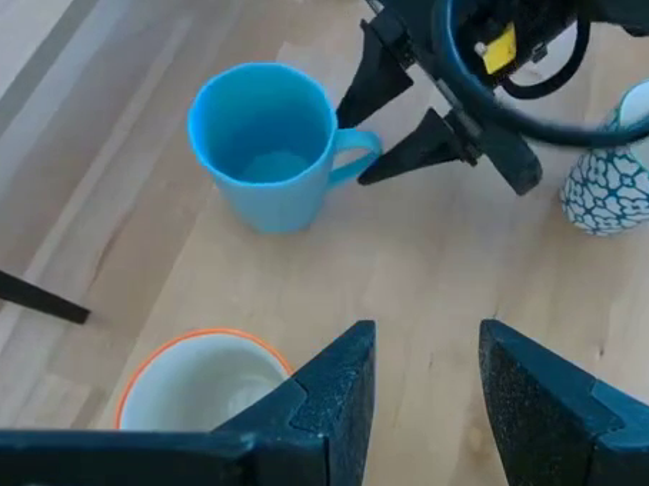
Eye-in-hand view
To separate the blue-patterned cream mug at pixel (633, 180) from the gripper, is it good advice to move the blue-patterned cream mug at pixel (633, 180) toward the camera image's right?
Yes
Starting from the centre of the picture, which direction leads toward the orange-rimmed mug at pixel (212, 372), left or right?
Left
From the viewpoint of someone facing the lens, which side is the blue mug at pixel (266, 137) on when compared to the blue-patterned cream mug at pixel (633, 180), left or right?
Right
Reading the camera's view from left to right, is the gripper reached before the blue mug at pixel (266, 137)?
No
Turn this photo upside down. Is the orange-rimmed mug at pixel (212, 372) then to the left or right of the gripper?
Right
